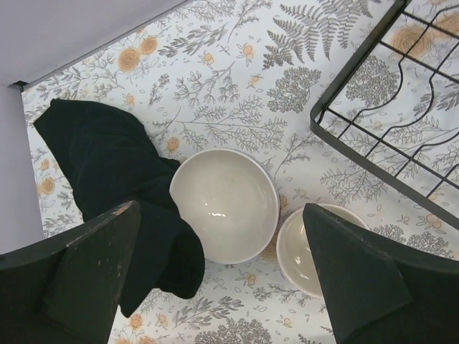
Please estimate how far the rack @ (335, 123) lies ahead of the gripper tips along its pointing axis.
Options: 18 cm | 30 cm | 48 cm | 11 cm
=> 18 cm
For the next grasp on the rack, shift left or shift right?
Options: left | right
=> right
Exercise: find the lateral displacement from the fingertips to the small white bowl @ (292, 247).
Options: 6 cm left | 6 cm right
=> 6 cm right
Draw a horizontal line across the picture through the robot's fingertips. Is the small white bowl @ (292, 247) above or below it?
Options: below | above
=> below
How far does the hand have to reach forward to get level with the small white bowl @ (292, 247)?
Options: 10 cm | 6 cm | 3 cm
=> 3 cm
